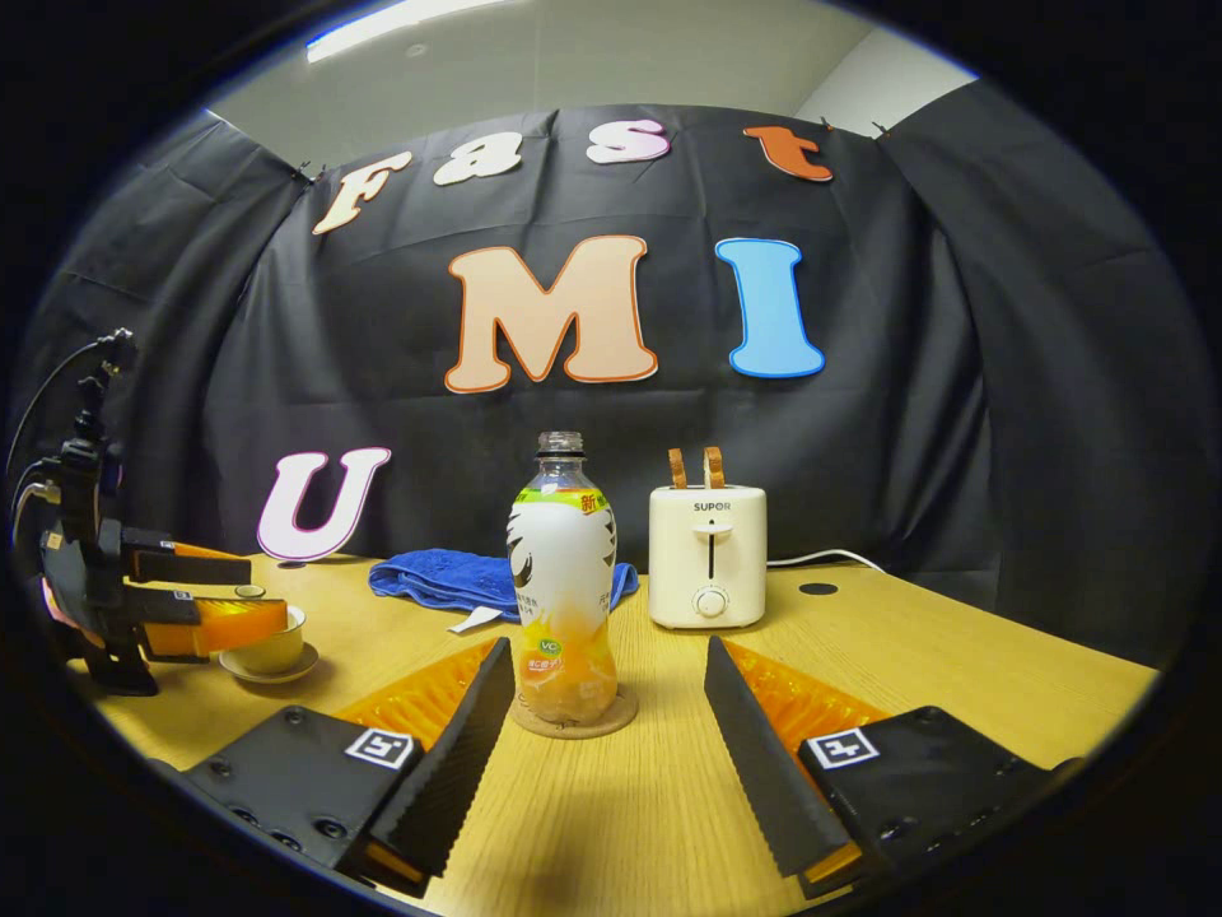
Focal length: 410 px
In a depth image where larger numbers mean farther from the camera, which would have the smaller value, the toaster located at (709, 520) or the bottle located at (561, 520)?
the bottle
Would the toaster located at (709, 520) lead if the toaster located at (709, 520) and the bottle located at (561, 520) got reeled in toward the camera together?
no
